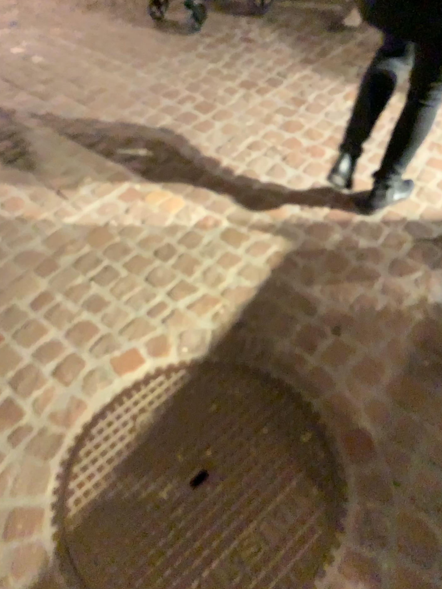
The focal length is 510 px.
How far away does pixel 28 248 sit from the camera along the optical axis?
6.30 feet

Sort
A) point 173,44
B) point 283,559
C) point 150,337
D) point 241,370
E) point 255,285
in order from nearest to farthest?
point 283,559, point 241,370, point 150,337, point 255,285, point 173,44

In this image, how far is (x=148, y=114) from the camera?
2532 millimetres

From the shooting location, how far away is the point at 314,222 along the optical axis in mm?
1934

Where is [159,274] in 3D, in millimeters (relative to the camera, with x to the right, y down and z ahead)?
(-216, -72, 1785)

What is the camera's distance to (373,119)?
180 cm

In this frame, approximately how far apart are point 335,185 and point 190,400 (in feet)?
3.15

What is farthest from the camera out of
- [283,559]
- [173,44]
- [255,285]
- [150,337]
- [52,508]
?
[173,44]

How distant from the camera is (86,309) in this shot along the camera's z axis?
170 centimetres

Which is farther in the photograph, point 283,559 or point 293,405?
point 293,405

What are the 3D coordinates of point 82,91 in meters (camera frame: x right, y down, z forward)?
(-0.74, -1.08, 2.69)

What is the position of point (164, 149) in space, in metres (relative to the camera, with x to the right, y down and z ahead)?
(-0.26, -0.67, 2.33)

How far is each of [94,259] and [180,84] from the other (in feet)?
4.45

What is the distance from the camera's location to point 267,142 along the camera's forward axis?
2330 millimetres

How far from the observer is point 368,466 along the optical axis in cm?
128

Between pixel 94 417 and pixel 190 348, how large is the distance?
1.13 feet

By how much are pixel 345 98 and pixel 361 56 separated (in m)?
0.48

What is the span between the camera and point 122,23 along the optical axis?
10.6 ft

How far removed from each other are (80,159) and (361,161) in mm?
1233

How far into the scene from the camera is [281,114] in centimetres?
249

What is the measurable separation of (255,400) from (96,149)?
1.49 metres

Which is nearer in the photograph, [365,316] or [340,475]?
[340,475]

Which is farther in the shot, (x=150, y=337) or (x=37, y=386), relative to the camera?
(x=150, y=337)
